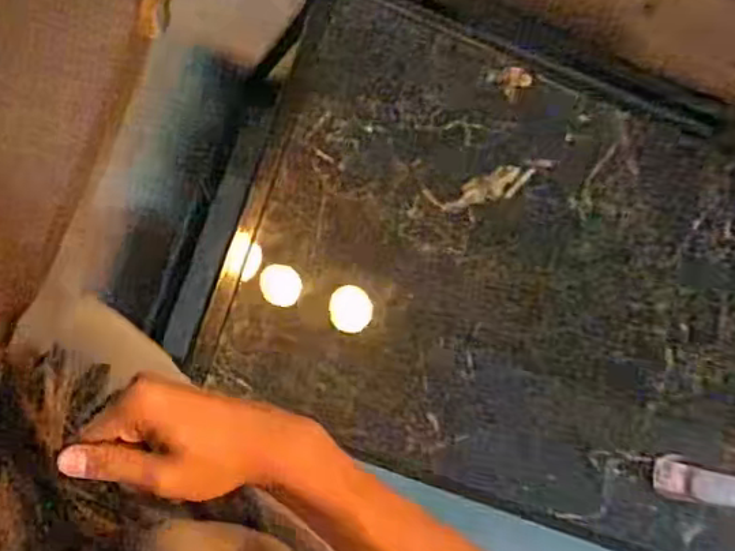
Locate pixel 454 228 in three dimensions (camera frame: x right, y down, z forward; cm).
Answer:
(11.6, -6.8, 119.8)

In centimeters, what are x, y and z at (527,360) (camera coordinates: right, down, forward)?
(22.9, 13.0, 129.5)

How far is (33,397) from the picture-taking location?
441 mm

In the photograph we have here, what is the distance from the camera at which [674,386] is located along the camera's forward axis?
4.225ft

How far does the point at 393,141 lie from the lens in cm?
117.9

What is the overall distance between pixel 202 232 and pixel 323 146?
1.550ft

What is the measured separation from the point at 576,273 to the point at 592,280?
0.030m

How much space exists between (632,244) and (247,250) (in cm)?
56.9

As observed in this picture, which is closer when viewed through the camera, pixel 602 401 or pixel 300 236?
pixel 300 236

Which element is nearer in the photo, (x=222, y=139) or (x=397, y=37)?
(x=397, y=37)

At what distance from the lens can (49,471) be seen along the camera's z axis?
17.39 inches

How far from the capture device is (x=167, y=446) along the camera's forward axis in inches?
17.78

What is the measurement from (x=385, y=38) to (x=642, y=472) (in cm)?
73.4

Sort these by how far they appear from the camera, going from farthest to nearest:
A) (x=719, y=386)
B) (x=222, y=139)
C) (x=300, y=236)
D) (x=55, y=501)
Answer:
(x=222, y=139)
(x=719, y=386)
(x=300, y=236)
(x=55, y=501)

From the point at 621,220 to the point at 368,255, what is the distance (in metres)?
0.359

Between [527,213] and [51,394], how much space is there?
0.911 m

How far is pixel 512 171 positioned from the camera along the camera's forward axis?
119.1 centimetres

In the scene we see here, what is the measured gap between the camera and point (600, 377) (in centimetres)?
131.6

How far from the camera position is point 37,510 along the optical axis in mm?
438

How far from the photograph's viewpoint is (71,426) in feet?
1.481

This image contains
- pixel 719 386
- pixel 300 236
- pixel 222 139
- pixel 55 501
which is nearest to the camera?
pixel 55 501

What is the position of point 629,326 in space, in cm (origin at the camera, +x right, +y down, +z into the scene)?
(36.9, 7.6, 129.7)

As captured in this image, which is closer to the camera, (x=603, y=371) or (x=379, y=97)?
(x=379, y=97)
